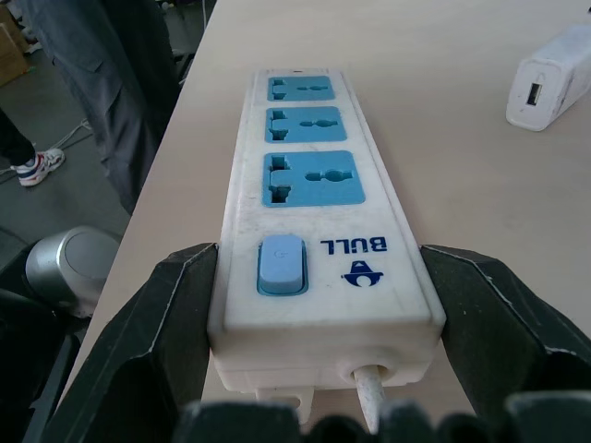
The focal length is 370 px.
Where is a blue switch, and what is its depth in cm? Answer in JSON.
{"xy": [282, 266], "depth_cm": 9.0}
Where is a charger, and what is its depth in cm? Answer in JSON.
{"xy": [555, 74], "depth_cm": 17.6}
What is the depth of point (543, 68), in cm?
17.8
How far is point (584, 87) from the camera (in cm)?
19.8
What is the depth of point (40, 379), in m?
0.287
